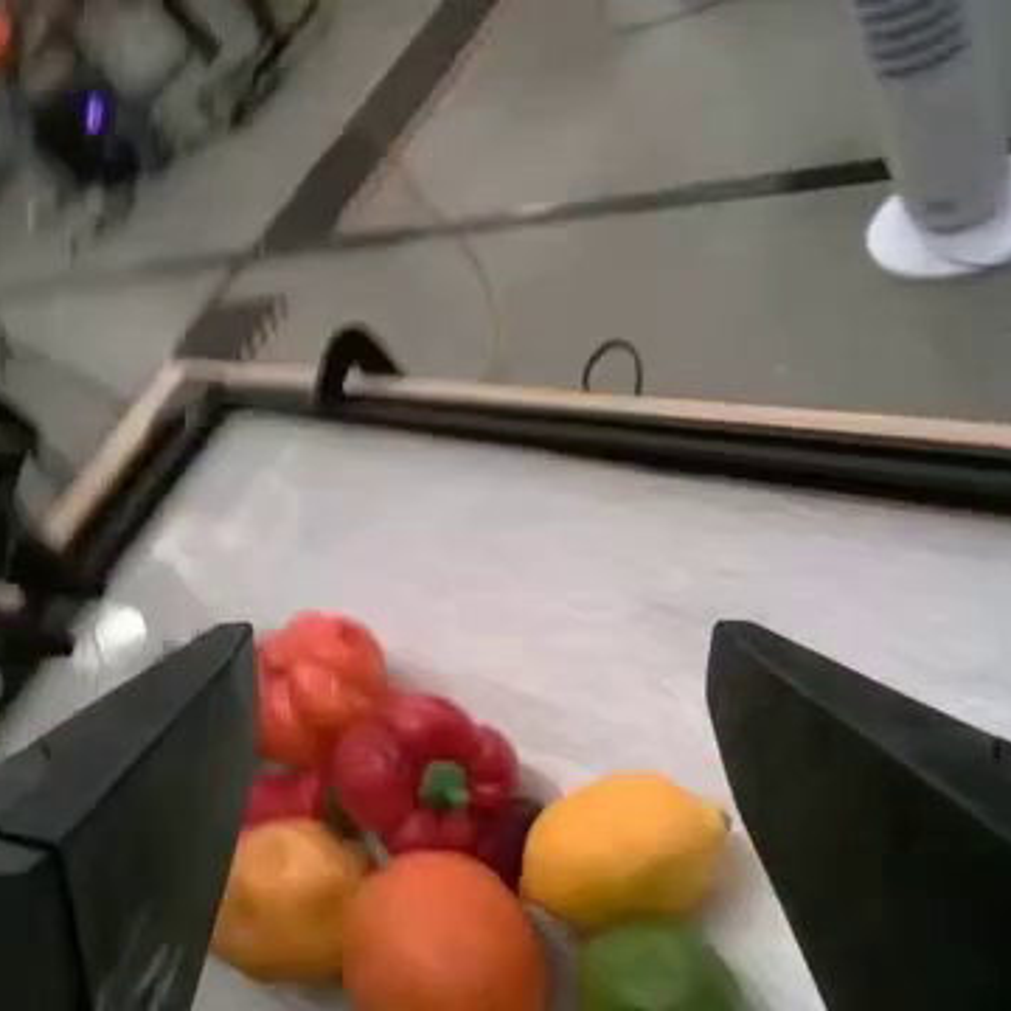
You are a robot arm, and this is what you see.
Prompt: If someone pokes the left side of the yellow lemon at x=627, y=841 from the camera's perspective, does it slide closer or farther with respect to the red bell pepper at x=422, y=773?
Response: Farther.

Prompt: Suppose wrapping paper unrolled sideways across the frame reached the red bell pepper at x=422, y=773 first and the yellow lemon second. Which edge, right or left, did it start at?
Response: Left.

